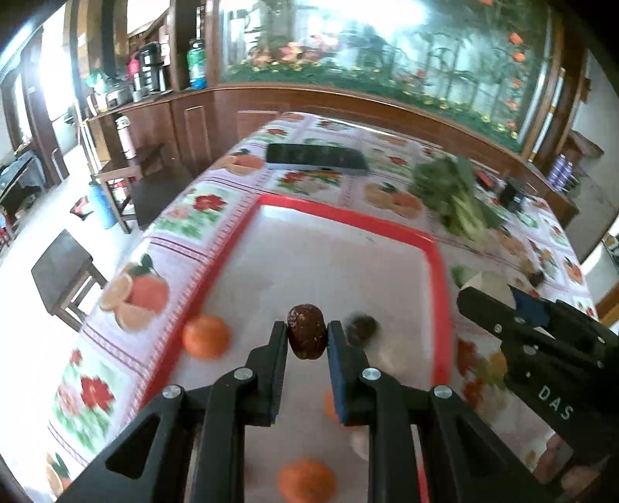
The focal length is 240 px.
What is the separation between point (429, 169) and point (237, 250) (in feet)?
1.099

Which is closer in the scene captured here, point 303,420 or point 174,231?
point 303,420

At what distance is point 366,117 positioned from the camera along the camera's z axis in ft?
3.157

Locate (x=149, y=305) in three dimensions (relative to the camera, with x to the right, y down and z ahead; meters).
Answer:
(-0.141, 0.035, 0.180)

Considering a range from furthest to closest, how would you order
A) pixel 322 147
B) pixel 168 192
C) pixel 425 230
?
1. pixel 168 192
2. pixel 322 147
3. pixel 425 230

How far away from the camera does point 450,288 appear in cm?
22.8

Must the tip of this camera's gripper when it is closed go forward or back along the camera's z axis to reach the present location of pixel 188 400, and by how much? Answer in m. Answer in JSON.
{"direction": "back", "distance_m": 0.066}

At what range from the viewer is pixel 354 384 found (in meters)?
0.074

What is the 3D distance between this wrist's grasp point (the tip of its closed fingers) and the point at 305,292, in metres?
0.081

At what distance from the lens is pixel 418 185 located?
33.9 cm

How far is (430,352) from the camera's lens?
6.95 inches

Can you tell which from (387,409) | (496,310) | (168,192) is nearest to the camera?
(387,409)

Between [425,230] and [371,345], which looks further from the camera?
[425,230]

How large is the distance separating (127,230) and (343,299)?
1.556 meters

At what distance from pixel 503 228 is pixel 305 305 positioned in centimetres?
41.9

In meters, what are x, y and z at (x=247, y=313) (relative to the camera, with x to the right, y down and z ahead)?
(-0.049, 0.039, 0.193)

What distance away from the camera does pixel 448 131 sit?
2.934 feet

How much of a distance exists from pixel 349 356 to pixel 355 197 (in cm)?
26.0

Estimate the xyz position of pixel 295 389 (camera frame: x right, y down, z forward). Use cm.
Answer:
(-0.8, 9.0, 15.9)

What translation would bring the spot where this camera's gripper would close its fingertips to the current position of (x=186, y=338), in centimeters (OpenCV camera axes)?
(-8.4, 1.6, 1.6)

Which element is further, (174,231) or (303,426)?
(174,231)

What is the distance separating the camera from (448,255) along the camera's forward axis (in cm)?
25.9

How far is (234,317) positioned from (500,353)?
0.902ft

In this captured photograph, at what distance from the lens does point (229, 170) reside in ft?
1.025

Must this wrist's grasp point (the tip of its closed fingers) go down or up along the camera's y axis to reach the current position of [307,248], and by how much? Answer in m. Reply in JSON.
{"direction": "up", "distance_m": 0.054}

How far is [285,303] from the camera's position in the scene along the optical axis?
0.202 m

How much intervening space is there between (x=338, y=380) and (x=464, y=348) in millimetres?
182
